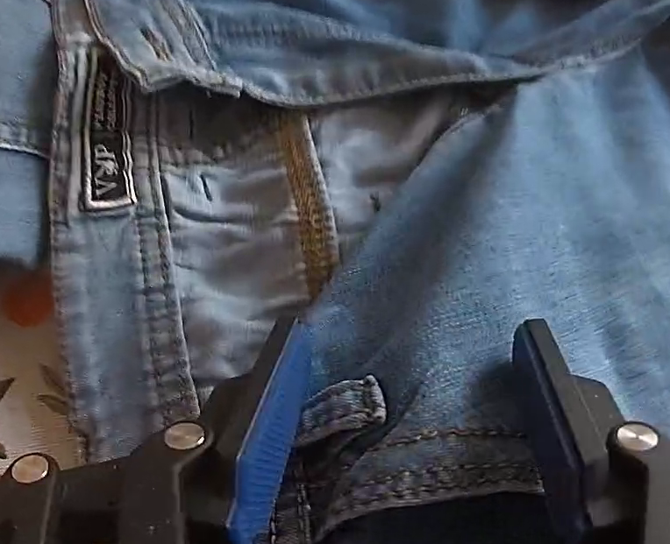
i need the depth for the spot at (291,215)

18.0 cm

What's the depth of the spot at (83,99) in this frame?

17.1 cm

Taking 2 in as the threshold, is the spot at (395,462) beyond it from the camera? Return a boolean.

True

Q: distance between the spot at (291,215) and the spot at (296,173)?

1.7 cm

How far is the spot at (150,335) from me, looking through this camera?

15.3 cm

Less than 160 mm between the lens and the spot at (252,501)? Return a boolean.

True

